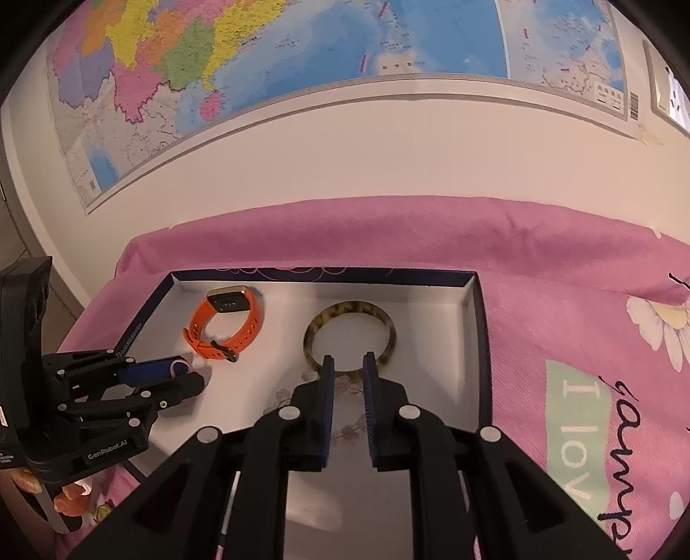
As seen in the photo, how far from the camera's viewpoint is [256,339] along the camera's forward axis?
0.193m

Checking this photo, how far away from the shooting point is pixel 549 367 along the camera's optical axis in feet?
0.406

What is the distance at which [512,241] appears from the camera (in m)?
0.200

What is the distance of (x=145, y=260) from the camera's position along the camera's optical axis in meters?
0.365

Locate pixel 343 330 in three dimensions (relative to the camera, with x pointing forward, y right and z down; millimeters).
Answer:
(182, -2, 23)

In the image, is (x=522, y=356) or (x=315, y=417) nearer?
(x=315, y=417)

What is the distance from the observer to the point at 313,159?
226mm

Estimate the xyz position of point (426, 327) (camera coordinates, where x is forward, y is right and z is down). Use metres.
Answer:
(0.172, 0.054, 0.020)

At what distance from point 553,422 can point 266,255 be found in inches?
11.95

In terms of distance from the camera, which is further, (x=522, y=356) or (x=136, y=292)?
(x=136, y=292)

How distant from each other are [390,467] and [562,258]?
0.247 metres

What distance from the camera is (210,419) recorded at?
0.152m

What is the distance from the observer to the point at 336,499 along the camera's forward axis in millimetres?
109

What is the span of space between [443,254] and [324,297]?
117mm

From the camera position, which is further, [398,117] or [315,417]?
[398,117]

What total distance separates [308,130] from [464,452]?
25.5 centimetres

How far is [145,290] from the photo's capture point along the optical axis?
0.972 feet

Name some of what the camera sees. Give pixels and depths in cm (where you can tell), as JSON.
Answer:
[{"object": "tortoiseshell bangle", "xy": [349, 308]}, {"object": "orange watch", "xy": [229, 323], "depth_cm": 21.0}, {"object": "clear crystal bead bracelet", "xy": [345, 384]}, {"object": "map", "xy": [302, 56]}, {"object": "pink flowered cloth", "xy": [561, 328], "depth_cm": 13.8}]
